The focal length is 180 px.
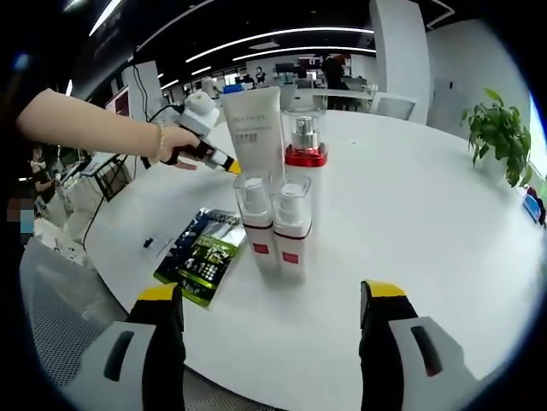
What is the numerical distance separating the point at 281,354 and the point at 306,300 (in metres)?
0.065

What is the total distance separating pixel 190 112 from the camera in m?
0.272

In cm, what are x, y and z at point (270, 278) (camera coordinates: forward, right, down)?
(20.3, -0.1, 8.6)

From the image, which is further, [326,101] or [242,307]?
[326,101]

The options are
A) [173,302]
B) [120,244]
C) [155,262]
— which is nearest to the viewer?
[173,302]

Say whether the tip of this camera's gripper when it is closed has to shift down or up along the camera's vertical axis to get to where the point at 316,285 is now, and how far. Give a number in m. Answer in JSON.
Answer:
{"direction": "down", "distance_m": 0.035}

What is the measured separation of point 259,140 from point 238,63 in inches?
231.69

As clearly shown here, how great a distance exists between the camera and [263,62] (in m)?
4.108

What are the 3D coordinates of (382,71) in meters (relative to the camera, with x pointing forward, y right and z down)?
(1.720, 1.637, -1.975)

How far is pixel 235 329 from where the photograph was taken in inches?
6.16

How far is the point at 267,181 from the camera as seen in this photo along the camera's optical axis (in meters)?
0.144

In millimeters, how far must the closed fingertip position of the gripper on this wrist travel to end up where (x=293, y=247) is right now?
30

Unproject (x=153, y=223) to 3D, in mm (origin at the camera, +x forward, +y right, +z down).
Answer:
(316, -243, 35)

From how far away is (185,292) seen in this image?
0.193 metres

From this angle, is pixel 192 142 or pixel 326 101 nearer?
pixel 192 142

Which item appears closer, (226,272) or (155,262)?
(226,272)

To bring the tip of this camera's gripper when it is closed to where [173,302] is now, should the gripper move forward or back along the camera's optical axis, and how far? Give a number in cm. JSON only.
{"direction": "back", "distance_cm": 5.2}

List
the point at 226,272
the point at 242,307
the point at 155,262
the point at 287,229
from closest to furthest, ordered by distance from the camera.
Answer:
the point at 287,229 < the point at 242,307 < the point at 226,272 < the point at 155,262

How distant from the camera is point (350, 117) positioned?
77.0 cm

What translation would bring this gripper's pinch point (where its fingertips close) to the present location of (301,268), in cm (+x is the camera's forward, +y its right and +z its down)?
(4.1, 1.8, 0.6)

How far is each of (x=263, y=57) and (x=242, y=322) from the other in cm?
588.9

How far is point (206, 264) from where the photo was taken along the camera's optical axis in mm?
224

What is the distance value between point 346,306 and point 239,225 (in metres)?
0.191

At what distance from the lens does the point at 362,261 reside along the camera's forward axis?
0.652 feet

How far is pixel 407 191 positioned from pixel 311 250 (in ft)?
0.801

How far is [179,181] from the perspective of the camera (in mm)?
442

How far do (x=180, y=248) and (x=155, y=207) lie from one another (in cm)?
17.9
